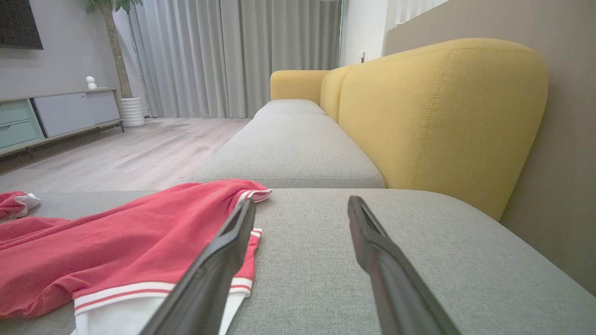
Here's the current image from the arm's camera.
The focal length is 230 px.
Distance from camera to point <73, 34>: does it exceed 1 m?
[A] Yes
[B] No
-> [A]
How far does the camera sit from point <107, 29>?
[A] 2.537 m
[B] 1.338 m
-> [A]
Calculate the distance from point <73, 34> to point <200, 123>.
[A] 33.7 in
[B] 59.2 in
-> [B]
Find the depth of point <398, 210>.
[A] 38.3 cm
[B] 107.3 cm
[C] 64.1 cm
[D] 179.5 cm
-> [A]
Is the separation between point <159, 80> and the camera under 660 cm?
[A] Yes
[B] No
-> [A]
